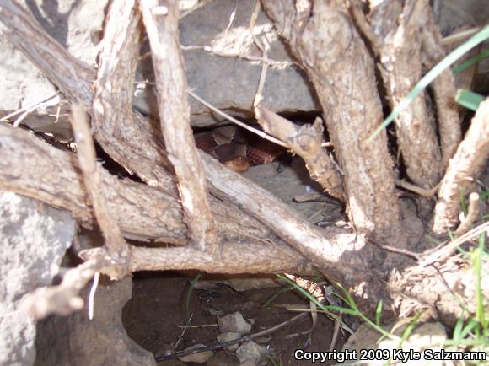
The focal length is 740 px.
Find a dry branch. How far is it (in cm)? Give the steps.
Pixel: (304, 235)
Opposite edges: (201, 156), (380, 284)
Size in the image = √((380 − 201)² + (284 − 156)²) = 220 px
True size ≈ 20.6 cm
Distance = focal length × true size ÷ size in the image = 740 × 20.6 ÷ 220 = 69.3 cm
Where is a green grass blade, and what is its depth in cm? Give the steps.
Pixel: (478, 282)
Opposite edges: (480, 234), (482, 327)
Size in the image = √((482 − 480)² + (327 − 234)²) = 93 px
True size ≈ 7.5 cm
Distance = focal length × true size ÷ size in the image = 740 × 7.5 ÷ 93 = 59.7 cm
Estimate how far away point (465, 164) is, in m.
0.61
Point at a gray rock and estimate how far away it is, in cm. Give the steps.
Pixel: (233, 324)
Opposite edges: (217, 321), (250, 327)
Size in the image = √((250 − 217)² + (327 − 321)²) = 34 px
True size ≈ 3.7 cm
Distance = focal length × true size ÷ size in the image = 740 × 3.7 ÷ 34 = 80.5 cm
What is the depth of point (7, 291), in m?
0.61
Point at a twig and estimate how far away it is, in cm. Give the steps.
Pixel: (96, 190)
Opposite edges: (72, 105), (123, 276)
Size in the image = √((123 − 72)² + (276 − 105)²) = 178 px
True size ≈ 13.4 cm
Distance = focal length × true size ÷ size in the image = 740 × 13.4 ÷ 178 = 55.7 cm
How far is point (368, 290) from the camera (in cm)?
69.2
